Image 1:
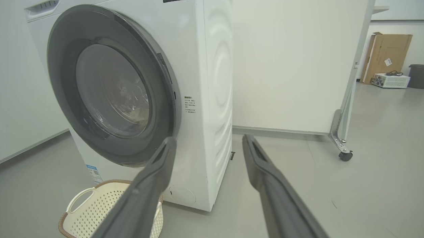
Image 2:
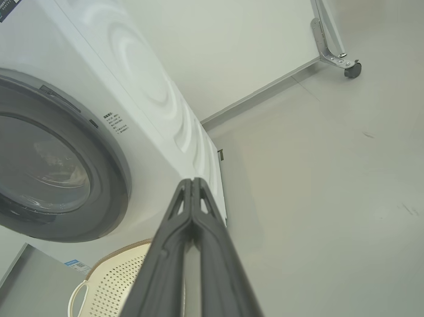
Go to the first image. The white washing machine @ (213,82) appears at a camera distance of 51.1 cm.
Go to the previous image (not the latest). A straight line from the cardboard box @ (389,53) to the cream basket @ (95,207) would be 329.8 cm long.
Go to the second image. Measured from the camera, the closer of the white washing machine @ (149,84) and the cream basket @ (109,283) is the white washing machine.
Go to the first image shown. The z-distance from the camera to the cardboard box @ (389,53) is 207.2 cm.
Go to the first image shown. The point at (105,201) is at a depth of 63.8 cm.
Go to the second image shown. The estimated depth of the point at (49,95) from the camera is 36.5 cm.
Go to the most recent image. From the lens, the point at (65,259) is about 72.2 cm away.
